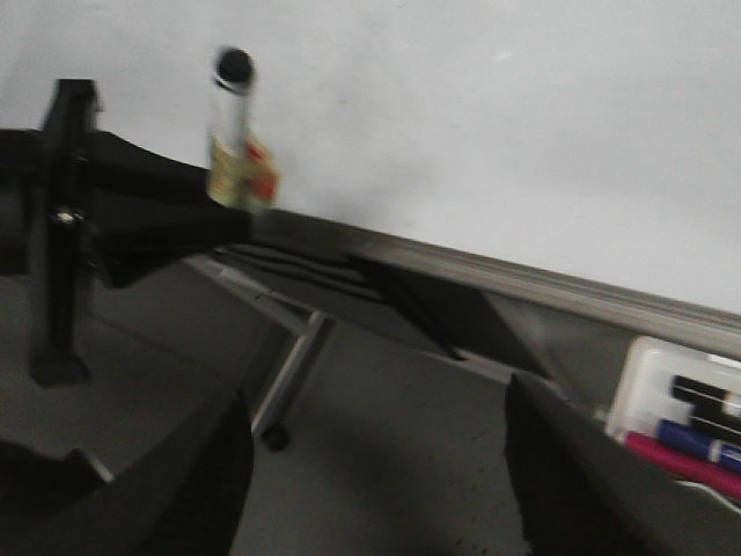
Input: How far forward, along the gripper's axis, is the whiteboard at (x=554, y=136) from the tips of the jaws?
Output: About 16 cm.
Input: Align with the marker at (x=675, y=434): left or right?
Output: The marker at (x=675, y=434)? right.
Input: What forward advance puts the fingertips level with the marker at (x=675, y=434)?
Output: Still 20 cm.
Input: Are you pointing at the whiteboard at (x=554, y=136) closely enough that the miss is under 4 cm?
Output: nope
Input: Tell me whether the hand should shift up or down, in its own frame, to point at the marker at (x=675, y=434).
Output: Shift down.
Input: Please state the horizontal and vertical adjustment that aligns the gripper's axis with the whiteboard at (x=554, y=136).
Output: You'd move 8 cm right and 4 cm up.
